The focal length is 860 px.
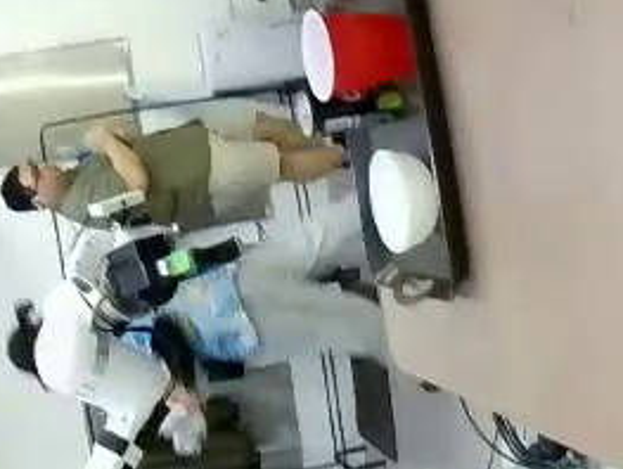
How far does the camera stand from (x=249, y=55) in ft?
13.521

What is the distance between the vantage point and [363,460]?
14.461 feet

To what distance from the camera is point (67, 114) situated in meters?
3.945

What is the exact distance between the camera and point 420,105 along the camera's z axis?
91.2 centimetres

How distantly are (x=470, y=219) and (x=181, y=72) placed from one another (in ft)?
11.035

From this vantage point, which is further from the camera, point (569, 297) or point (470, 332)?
point (470, 332)

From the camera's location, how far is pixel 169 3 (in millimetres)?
4048

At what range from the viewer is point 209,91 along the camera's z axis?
13.376 feet

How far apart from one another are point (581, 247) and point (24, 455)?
372.6cm

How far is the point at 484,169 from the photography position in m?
0.822

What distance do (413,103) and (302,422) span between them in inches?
141.75

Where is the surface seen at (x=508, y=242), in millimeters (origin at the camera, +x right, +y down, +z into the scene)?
(187, 7, 801)

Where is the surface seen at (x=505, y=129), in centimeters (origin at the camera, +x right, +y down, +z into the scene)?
(17.7, -9.5, 76.5)

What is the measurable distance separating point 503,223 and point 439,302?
0.191 meters

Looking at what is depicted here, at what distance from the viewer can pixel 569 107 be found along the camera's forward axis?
652 millimetres

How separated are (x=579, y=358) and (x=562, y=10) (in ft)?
0.929

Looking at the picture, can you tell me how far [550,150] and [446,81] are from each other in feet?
0.672

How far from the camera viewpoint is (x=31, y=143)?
3911mm

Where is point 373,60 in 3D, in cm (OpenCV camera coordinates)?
(6.8, -18.3, 89.6)
